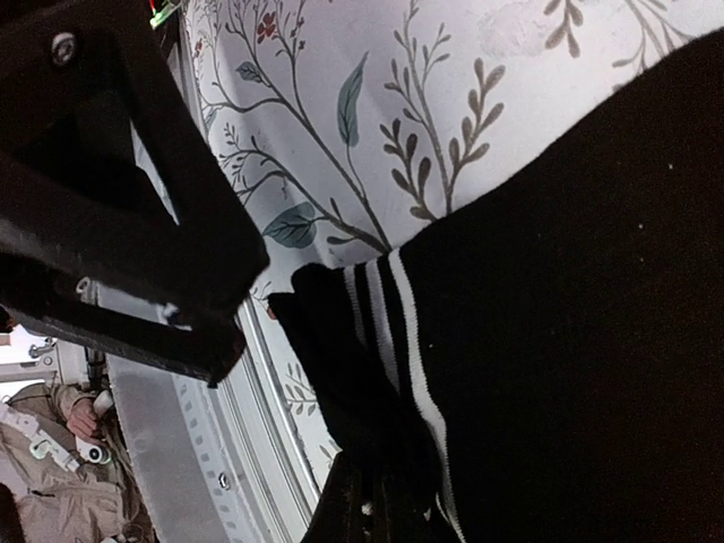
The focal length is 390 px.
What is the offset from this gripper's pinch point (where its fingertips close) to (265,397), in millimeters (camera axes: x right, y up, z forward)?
(-41, 0, 53)

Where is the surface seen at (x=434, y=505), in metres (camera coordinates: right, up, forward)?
(0.018, -0.059, 0.083)

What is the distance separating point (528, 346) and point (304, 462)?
99 millimetres

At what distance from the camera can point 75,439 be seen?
0.643 meters

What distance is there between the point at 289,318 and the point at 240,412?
0.280 feet

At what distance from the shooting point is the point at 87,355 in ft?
2.137

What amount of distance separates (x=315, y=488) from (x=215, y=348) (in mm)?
73

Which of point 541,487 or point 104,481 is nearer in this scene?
point 541,487

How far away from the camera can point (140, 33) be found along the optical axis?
2.46 inches

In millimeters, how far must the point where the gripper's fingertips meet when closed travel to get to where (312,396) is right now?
36

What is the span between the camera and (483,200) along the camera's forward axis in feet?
0.255

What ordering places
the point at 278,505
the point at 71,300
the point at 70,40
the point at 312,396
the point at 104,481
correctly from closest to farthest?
the point at 70,40
the point at 71,300
the point at 312,396
the point at 278,505
the point at 104,481

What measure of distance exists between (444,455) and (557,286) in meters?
0.047

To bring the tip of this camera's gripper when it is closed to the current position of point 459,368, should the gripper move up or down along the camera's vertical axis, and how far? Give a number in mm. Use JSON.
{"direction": "up", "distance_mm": 31}

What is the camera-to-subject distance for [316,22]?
0.383ft

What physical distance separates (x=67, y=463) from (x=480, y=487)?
0.942 metres

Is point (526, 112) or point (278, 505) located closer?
point (526, 112)

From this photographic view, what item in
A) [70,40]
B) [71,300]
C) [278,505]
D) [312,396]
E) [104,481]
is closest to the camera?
[70,40]

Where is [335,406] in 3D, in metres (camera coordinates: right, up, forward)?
(-0.007, -0.034, 0.091)

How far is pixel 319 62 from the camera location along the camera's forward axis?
0.115 m

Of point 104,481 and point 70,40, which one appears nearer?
point 70,40

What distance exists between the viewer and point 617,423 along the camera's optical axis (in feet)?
0.176

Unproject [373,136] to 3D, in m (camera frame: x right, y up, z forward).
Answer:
(0.003, 0.036, 0.100)

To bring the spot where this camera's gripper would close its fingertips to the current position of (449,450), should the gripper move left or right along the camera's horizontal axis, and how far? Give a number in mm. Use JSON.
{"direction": "right", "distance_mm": 18}

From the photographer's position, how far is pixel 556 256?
64 mm

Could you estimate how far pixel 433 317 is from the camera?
83 millimetres
